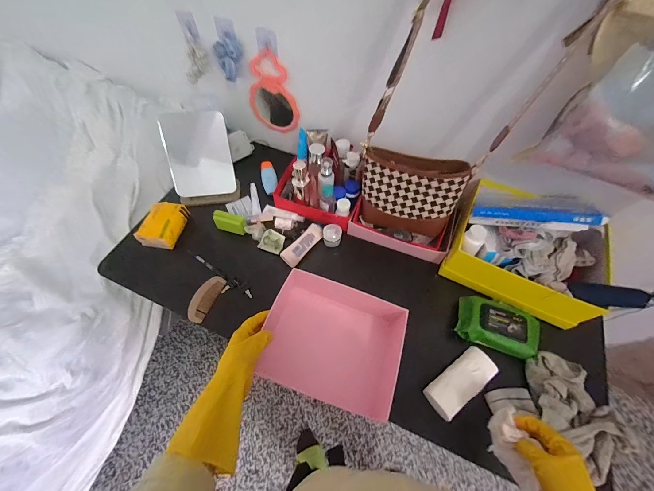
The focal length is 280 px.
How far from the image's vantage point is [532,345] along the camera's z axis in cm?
57.8

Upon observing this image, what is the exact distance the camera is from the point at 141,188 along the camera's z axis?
89.2cm

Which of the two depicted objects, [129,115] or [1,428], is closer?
[1,428]

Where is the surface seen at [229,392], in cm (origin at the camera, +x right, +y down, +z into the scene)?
(-14.3, 21.4, 40.1)

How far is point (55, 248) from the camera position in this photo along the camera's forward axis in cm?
84.0

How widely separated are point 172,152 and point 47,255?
521mm

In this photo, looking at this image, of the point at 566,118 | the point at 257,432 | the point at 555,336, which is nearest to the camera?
the point at 566,118

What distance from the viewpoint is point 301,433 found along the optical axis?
1127 mm

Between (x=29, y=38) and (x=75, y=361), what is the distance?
1463 millimetres

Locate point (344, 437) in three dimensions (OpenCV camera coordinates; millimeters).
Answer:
(70, 782, 1124)

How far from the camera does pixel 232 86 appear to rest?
817mm

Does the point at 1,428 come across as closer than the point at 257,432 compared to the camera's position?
Yes

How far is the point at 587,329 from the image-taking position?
1.996 ft

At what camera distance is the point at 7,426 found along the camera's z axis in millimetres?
713

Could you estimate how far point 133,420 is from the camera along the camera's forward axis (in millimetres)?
1146

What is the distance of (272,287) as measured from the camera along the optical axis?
674 millimetres

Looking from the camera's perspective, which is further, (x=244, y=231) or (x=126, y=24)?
(x=126, y=24)

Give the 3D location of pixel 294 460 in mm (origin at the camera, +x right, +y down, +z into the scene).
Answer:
(-127, 842, 1080)

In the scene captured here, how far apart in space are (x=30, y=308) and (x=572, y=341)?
139.6 centimetres

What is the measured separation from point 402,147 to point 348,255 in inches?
12.95

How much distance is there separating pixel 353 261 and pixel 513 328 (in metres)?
0.380

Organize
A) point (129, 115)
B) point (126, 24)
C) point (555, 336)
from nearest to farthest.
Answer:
point (555, 336) < point (129, 115) < point (126, 24)

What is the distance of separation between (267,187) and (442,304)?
0.588 m
